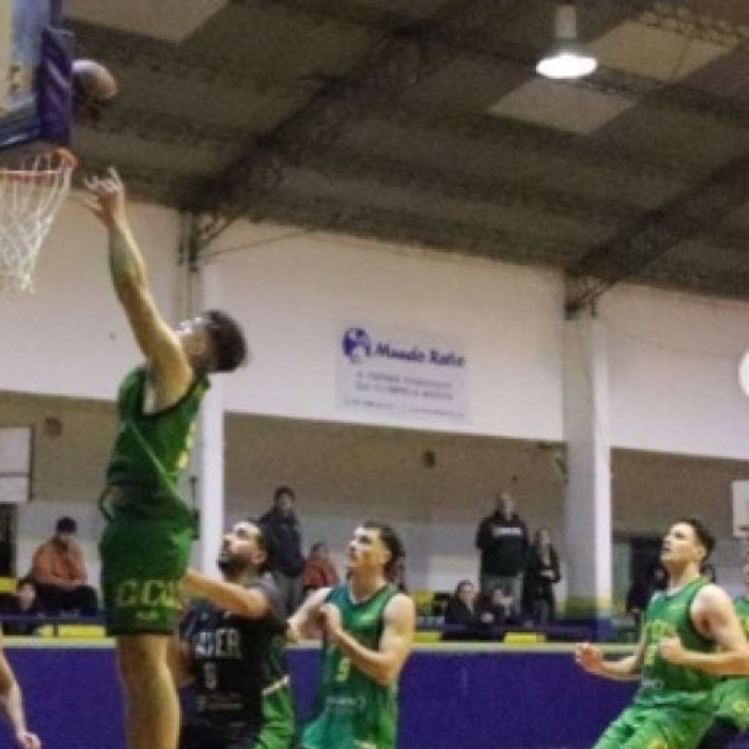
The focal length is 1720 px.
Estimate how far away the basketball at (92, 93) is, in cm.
637.9
